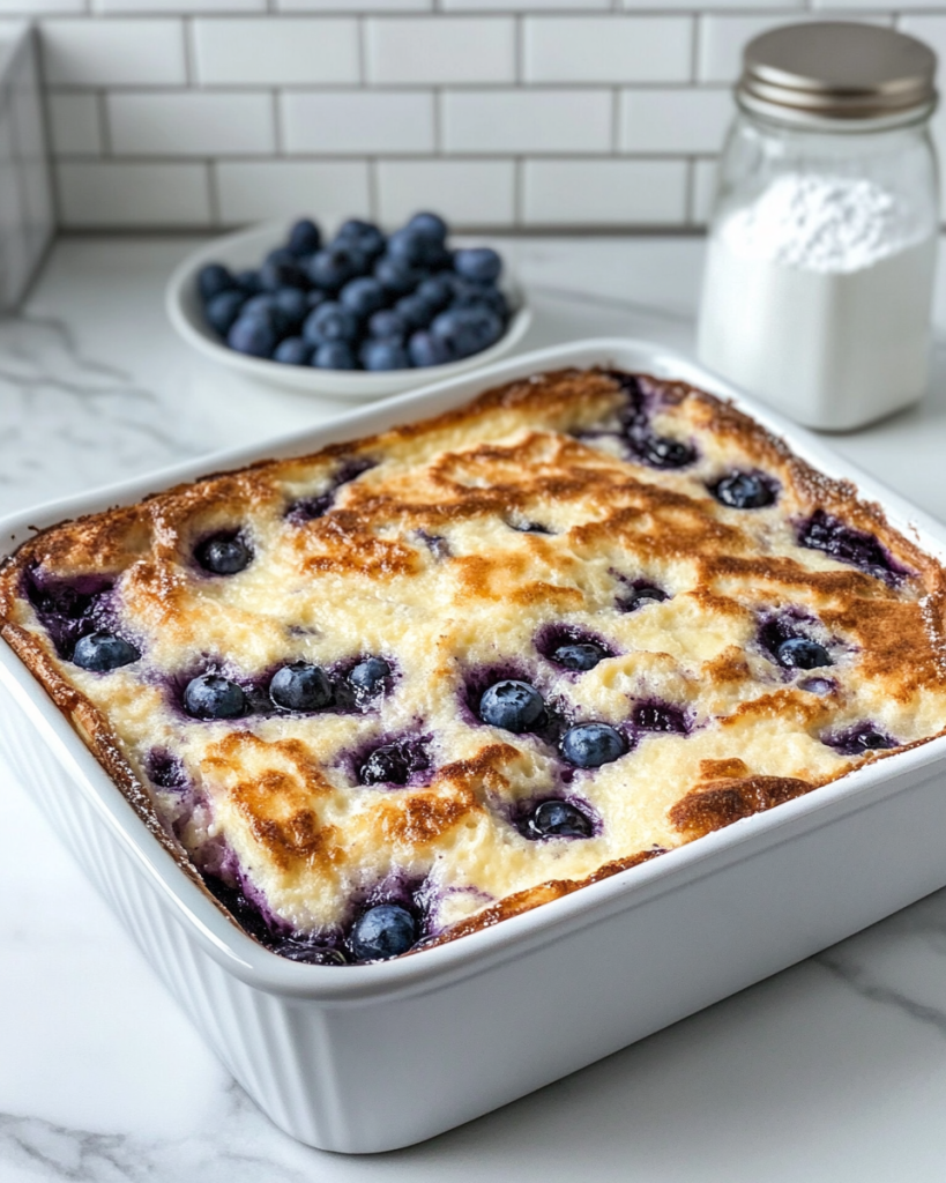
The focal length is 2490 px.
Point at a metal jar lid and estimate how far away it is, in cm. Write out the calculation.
Pixel: (838, 74)
Opposite edges: (743, 71), (935, 76)
Apparent size = √((935 − 743)² + (76 − 71)²) = 192 px
Physical size ≈ 6.8 cm
Distance from the camera = focal length × physical size ÷ apparent size = 2490 × 6.8 ÷ 192 = 88.2 cm
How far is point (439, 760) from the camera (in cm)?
70.0
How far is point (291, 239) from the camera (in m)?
0.99
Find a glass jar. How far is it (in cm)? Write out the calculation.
Pixel: (826, 225)
Opposite edges: (811, 424), (840, 22)
Apparent size = √((840 − 811)² + (424 − 22)²) = 403 px
Physical size ≈ 14.6 cm
Distance from the camera = focal length × physical size ÷ apparent size = 2490 × 14.6 ÷ 403 = 90.2 cm
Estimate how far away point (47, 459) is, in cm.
92.9
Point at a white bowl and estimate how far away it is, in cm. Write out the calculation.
Pixel: (306, 376)
Opposite edges: (168, 294), (494, 361)
Apparent size = √((494 − 168)² + (361 − 294)²) = 333 px
Physical size ≈ 12.8 cm
Distance from the camera = focal length × physical size ÷ apparent size = 2490 × 12.8 ÷ 333 = 95.7 cm
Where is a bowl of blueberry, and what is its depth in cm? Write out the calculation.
Pixel: (348, 305)
Opposite edges: (166, 302), (529, 312)
Apparent size = √((529 − 166)² + (312 − 302)²) = 363 px
Physical size ≈ 14.0 cm
Distance from the camera = focal length × physical size ÷ apparent size = 2490 × 14.0 ÷ 363 = 96.0 cm
